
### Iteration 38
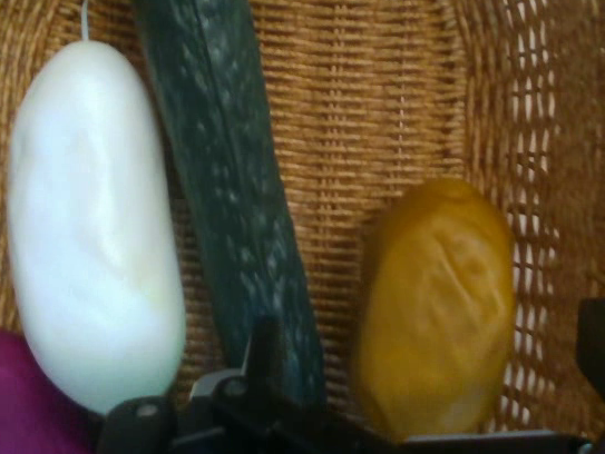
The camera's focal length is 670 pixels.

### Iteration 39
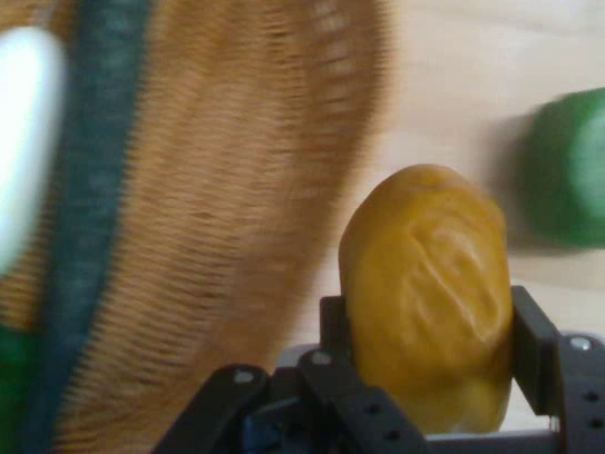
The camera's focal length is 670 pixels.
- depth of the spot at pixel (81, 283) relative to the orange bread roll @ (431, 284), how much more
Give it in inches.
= 6.8
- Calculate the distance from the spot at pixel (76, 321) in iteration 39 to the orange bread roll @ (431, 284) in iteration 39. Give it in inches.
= 9.0
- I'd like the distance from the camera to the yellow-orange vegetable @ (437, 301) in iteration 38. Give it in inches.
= 8.8
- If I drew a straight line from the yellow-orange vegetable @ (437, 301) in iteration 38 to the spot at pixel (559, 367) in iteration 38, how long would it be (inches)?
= 2.0
